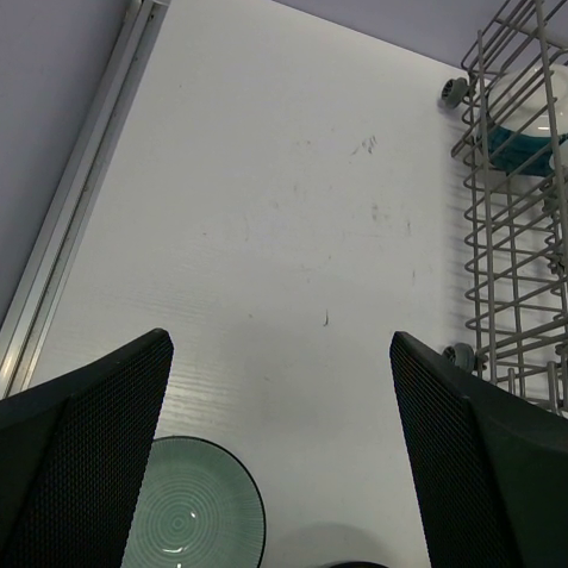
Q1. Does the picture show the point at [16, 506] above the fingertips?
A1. No.

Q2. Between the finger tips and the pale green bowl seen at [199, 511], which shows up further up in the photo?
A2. The finger tips are further up in the photo.

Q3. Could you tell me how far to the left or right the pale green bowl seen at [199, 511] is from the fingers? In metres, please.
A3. 0.059 m left, approximately.

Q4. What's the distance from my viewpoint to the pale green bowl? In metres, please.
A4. Maybe 0.308 m.

